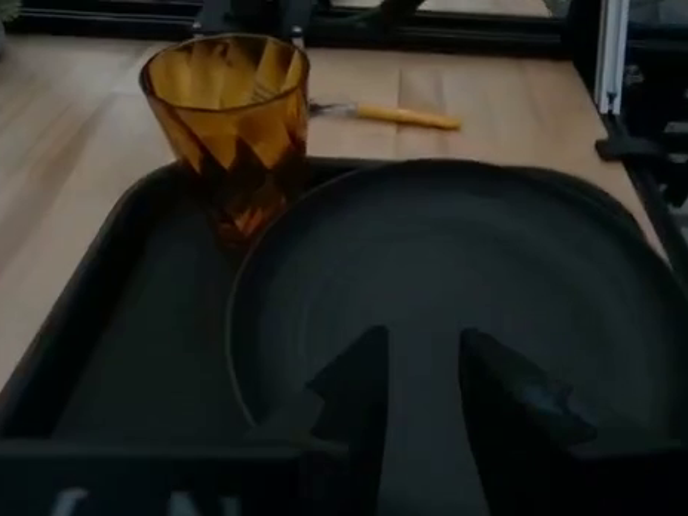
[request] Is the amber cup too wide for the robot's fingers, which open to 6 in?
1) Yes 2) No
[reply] 2
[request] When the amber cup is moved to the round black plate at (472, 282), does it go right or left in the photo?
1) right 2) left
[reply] 1
